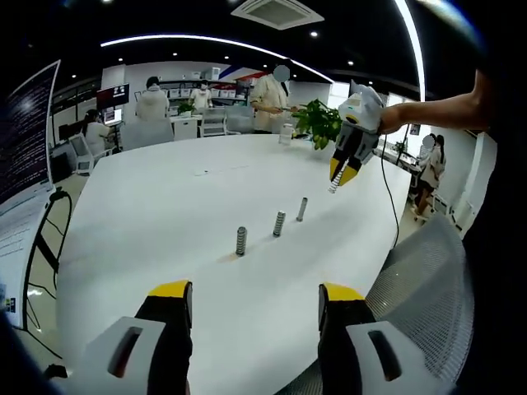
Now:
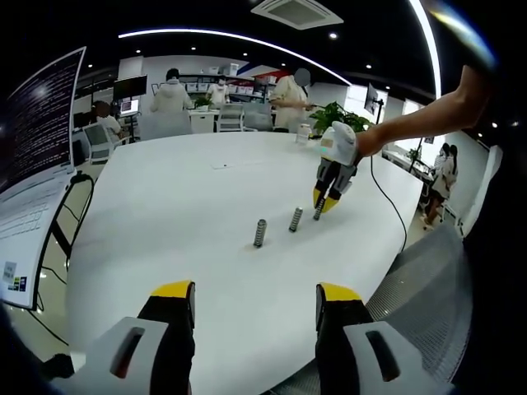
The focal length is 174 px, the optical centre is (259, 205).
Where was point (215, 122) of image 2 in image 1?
[198, 127]
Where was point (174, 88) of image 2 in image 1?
[155, 95]
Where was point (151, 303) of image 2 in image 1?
on the gripper
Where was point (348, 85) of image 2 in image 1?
[331, 83]
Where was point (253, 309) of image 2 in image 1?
[240, 319]
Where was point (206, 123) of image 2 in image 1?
[189, 128]
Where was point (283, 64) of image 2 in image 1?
[265, 65]
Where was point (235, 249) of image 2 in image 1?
[219, 258]
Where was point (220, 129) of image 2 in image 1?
[203, 134]
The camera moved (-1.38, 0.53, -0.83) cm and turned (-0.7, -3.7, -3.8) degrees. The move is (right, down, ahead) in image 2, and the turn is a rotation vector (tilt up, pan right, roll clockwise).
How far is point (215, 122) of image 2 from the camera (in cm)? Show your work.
In image 1: (198, 127)
Lens distortion: too large to triangulate
Depth by eye ≈ 283.6 cm
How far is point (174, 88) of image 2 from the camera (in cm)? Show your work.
In image 1: (155, 95)
Lens distortion: too large to triangulate
Depth by eye ≈ 171.2 cm
